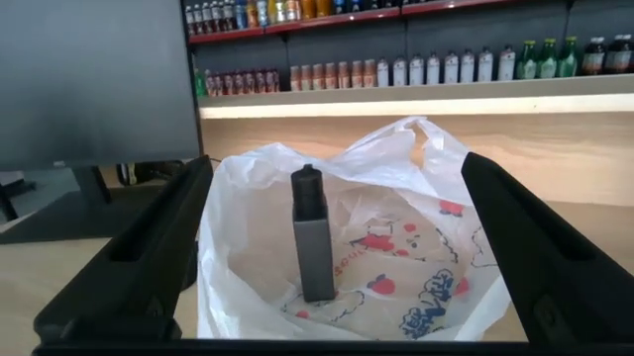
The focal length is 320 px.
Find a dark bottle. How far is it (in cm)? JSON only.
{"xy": [314, 237], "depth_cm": 31.0}
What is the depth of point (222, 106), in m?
0.51
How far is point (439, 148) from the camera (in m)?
0.34
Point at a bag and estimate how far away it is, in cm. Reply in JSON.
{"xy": [248, 258], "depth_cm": 38.6}
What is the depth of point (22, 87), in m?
0.52
